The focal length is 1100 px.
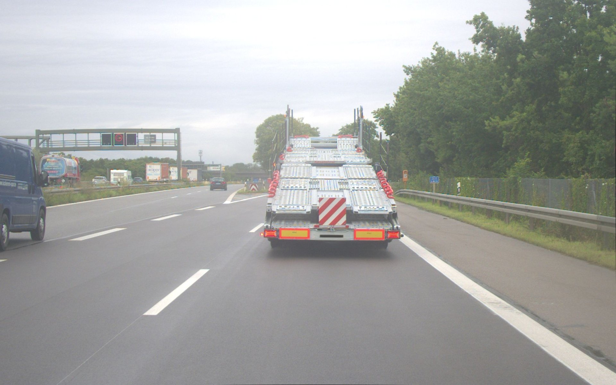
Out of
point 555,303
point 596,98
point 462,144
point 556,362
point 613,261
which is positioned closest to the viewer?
point 556,362

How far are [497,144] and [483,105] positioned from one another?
3.02 meters

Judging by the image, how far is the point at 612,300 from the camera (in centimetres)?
1363

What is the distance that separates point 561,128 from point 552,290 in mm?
32101

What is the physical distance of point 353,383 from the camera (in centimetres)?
798

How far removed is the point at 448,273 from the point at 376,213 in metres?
2.86

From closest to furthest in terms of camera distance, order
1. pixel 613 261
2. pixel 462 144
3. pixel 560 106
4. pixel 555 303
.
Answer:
pixel 555 303
pixel 613 261
pixel 560 106
pixel 462 144

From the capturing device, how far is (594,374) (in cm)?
843

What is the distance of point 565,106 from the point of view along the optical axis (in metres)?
45.8

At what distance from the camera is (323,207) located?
1997 centimetres

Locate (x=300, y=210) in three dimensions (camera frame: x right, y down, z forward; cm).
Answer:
(-9, 39, 1968)

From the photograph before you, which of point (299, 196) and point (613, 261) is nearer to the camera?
point (613, 261)

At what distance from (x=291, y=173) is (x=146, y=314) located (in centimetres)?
1314

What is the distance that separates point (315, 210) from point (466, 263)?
2.82 metres

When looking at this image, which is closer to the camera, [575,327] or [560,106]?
[575,327]

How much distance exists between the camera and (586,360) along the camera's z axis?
909cm

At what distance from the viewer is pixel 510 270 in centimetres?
1761

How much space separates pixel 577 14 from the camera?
137 feet

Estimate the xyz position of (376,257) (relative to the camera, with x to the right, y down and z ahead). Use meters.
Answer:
(1.25, 1.22, 19.65)

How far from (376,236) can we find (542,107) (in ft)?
101

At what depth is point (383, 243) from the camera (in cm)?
1946

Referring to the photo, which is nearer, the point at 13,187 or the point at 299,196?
the point at 13,187

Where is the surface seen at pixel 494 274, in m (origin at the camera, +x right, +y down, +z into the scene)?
(2.91, 1.31, 16.91)
